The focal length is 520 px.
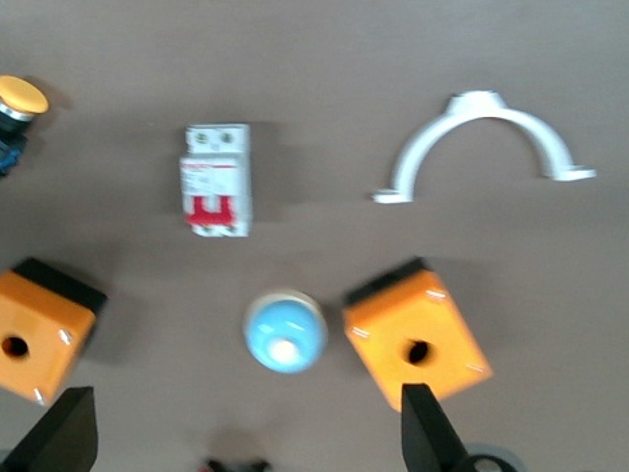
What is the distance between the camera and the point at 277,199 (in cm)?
40.4

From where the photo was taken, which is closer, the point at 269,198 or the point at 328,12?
the point at 328,12

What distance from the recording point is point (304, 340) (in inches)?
15.76

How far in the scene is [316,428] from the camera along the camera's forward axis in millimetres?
474

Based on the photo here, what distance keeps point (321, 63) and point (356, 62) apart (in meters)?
0.025

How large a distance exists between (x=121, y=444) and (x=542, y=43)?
485mm

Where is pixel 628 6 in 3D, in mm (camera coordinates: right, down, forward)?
(215, -158, 359)

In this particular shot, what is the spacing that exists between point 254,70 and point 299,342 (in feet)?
0.673

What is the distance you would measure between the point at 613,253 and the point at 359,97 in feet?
0.769

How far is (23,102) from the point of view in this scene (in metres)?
0.350

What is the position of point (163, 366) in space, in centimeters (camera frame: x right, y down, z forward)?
(-13.2, 11.3, 45.3)

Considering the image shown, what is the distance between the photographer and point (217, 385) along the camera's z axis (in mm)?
459

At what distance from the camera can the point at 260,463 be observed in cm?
48.4

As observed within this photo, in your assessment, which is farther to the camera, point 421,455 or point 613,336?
point 613,336

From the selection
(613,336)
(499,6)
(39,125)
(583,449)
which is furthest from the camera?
(583,449)

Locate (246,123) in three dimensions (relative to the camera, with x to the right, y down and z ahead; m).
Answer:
(-0.051, -0.085, 0.384)

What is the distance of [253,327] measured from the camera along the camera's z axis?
408 mm

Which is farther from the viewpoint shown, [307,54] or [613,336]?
[613,336]

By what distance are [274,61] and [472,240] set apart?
20.5 centimetres

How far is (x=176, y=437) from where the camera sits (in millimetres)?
478

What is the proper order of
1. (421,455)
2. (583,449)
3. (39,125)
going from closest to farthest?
(421,455), (39,125), (583,449)

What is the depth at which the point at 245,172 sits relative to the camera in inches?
14.68

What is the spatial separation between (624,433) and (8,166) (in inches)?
21.91
